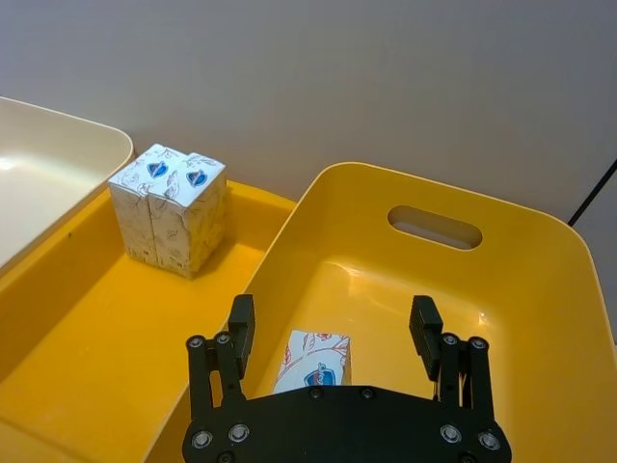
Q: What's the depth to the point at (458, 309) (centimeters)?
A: 35.9
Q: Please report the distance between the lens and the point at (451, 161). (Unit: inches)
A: 11.3
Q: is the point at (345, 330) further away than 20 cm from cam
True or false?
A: True
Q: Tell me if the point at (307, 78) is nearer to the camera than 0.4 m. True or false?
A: True
